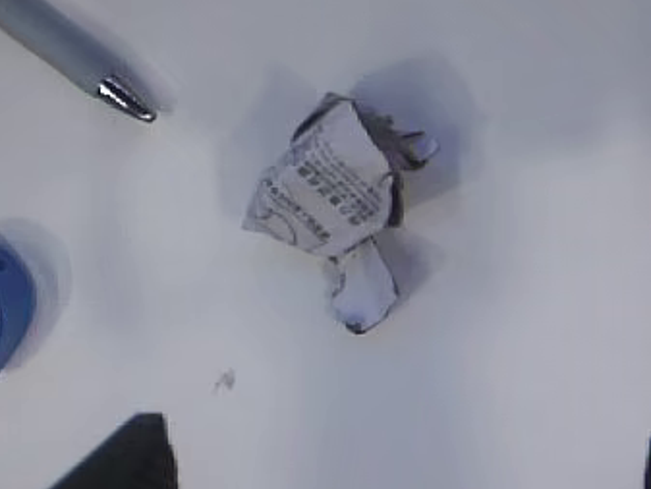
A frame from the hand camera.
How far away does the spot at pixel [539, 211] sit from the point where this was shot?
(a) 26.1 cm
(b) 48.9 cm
a
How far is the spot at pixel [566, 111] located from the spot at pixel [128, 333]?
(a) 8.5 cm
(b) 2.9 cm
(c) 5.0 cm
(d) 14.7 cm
d
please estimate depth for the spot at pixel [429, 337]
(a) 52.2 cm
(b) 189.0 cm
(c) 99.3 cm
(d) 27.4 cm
d
